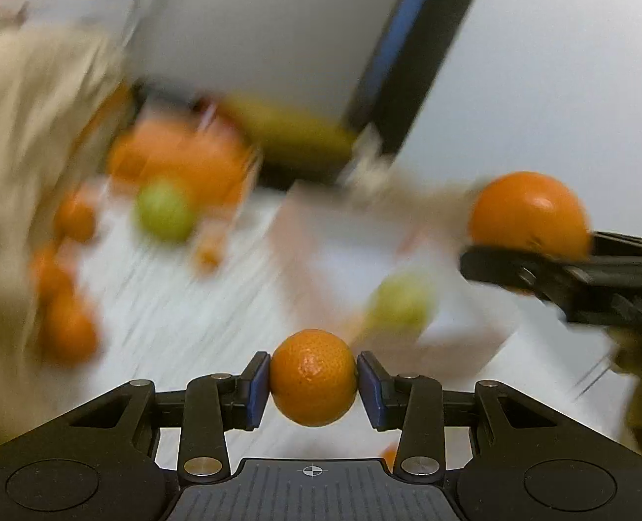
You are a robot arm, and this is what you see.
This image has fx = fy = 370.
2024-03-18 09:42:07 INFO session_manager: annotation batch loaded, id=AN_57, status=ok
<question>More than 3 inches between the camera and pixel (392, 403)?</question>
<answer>Yes.</answer>
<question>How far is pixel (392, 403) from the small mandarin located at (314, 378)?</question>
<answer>1.5 inches.</answer>
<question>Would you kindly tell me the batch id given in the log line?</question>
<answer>The batch id is AN_57.</answer>
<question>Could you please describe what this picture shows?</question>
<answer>A black gripper holds a small orange fruit between its jaws, with a second black gripper holding another orange fruit at the right and a blurry white surface with more fruit and a box behind them.</answer>
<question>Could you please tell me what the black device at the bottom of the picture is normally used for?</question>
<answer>It is a gripper, normally used for grasping and holding objects.</answer>
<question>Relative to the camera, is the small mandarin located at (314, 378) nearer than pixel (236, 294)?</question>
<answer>Yes.</answer>
